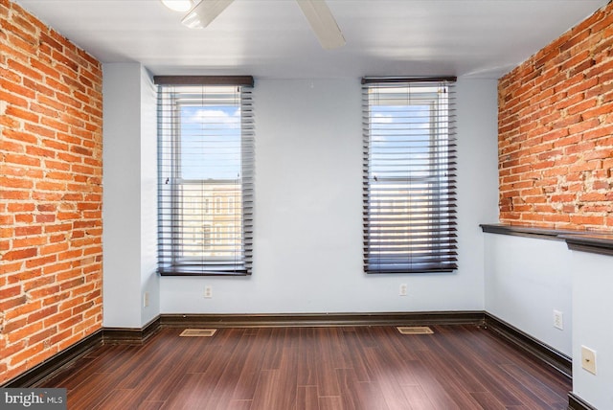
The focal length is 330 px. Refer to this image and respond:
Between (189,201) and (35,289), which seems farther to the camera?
(189,201)

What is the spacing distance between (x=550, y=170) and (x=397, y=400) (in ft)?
6.73

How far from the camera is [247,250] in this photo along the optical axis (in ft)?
10.3

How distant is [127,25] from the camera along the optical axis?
2.25 metres

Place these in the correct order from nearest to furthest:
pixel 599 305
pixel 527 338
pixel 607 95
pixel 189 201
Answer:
pixel 599 305 < pixel 607 95 < pixel 527 338 < pixel 189 201

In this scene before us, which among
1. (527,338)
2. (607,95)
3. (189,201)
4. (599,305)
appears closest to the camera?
(599,305)

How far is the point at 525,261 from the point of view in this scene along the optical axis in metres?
2.65

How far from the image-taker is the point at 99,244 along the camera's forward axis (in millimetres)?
2797

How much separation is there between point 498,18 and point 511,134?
117cm

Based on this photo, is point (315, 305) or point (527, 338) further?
point (315, 305)

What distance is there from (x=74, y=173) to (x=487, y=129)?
12.0 ft

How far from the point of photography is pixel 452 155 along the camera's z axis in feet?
10.5

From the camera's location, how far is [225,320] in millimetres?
3154

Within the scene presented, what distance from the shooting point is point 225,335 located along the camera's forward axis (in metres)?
2.95

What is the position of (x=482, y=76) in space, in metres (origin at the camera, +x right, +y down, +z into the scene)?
(1.67, -1.23, 3.14)

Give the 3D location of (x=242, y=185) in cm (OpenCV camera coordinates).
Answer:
(-61, -19, 316)

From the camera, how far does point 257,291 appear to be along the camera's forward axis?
3166 millimetres

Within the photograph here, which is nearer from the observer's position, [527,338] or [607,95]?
[607,95]

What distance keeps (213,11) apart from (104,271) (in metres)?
2.38

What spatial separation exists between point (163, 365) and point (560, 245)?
296cm

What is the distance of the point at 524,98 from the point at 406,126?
0.99 meters

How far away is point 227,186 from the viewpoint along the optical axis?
3.16 m

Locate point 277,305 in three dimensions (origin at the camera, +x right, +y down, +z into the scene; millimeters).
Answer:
(-280, 961, 3164)
